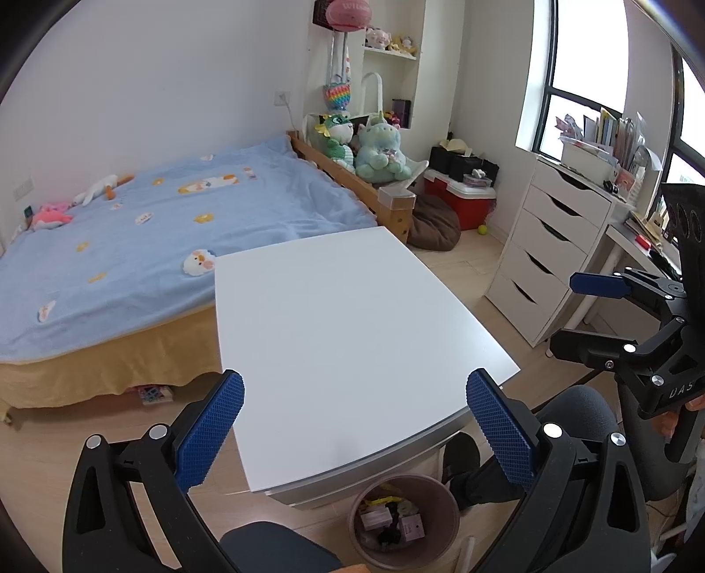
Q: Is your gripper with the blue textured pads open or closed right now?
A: Open
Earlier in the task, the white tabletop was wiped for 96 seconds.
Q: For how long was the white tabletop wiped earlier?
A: 96 seconds
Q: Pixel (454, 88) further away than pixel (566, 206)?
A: Yep.
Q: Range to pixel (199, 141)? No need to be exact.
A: 112 cm.
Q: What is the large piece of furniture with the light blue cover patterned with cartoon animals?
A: A bed
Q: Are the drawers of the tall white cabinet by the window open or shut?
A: The drawers of the white cabinet are shut.
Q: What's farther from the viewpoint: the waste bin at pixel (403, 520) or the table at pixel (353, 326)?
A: The waste bin.
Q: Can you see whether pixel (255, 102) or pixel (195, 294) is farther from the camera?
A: Pixel (255, 102).
